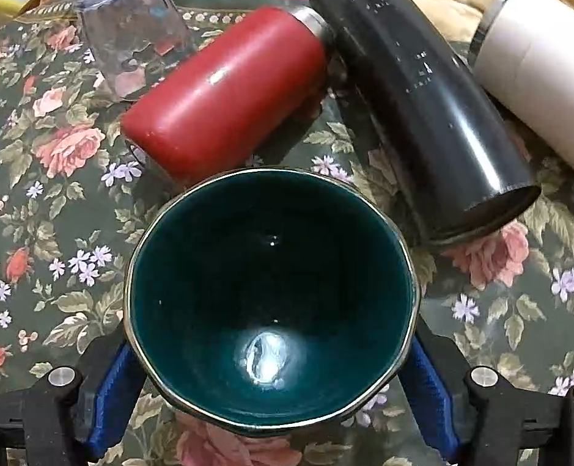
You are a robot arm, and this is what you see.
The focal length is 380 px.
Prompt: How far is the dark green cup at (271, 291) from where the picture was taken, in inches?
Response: 5.0 inches

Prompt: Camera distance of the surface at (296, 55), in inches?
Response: 7.0 inches

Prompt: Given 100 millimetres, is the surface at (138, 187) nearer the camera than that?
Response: no

